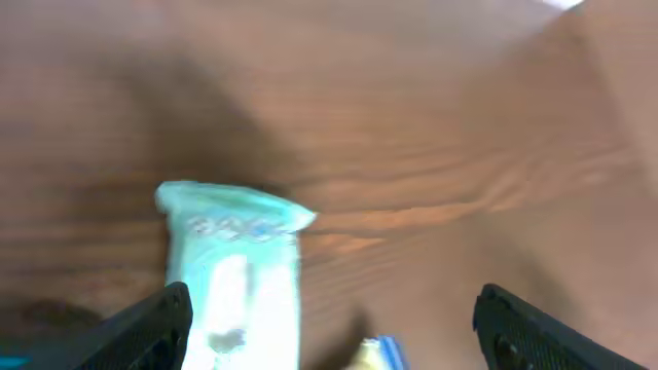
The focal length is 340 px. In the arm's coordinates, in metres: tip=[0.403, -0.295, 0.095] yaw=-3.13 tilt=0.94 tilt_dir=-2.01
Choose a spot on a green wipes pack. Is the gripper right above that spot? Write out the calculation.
Green wipes pack: at (235, 272)
Going straight down, the gripper lands at: (246, 305)
Gap right in the picture ≈ -0.007 m
Gap up in the picture ≈ 0.015 m
Picture right, in the arm's axes = (cos(yaw), sin(yaw)) = (cos(-3.13), sin(-3.13)) = (-1.000, -0.012)
Picture up, in the arm's axes = (-sin(yaw), cos(yaw)) = (0.012, -1.000)
Move = gap right · picture right + gap up · picture up = -0.007 · (-1.000, -0.012) + 0.015 · (0.012, -1.000) = (0.007, -0.015) m
New position = tip + move = (0.403, -0.295) + (0.007, -0.015) = (0.410, -0.310) m
Distance to move = √(0.007² + (-0.015)²) = 0.017 m
Lined up (within 0.02 m)? 0.017 < 0.02, so yes
